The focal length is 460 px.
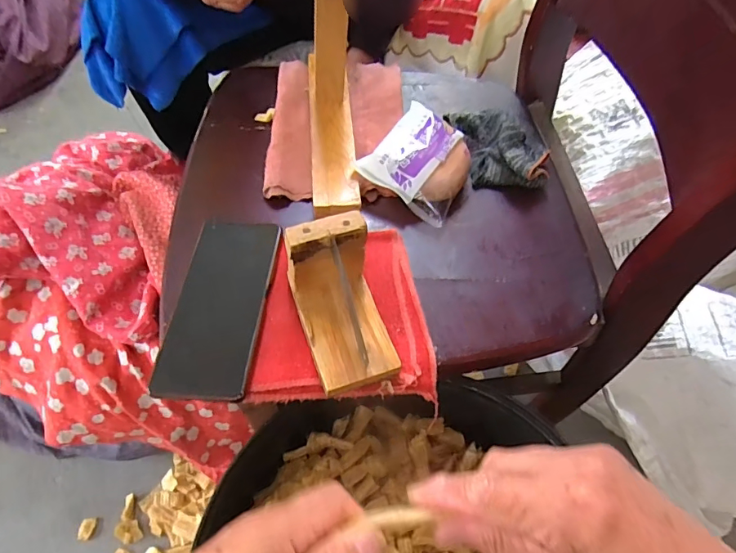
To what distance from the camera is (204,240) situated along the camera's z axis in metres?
0.424

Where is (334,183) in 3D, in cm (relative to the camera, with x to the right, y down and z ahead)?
(-3.3, -9.1, 45.4)

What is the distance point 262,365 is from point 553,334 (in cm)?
24.6

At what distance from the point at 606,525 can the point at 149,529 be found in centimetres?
70.2

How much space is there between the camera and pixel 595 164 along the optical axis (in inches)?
24.85

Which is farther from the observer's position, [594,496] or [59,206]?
[59,206]

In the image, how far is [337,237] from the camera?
0.344 metres

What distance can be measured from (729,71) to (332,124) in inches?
13.50

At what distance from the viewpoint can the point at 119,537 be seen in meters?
0.675

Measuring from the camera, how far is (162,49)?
0.647 metres

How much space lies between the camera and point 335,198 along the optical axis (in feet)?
1.459

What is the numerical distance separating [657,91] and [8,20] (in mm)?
1541

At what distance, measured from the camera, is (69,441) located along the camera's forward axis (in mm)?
622

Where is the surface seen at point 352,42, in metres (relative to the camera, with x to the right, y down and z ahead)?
(-0.025, -0.378, 0.752)

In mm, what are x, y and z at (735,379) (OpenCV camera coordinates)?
(392, 109, 495)

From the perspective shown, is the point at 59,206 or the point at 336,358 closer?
the point at 336,358

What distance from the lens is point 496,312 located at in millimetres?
403

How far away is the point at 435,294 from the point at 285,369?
5.66 inches

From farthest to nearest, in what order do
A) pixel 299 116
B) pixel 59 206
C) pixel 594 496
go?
pixel 59 206 > pixel 299 116 > pixel 594 496

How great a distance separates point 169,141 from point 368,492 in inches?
25.12

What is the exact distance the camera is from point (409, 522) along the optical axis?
243 mm

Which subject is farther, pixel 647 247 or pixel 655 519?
pixel 647 247

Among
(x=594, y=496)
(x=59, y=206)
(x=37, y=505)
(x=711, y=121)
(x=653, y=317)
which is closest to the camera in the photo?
(x=594, y=496)
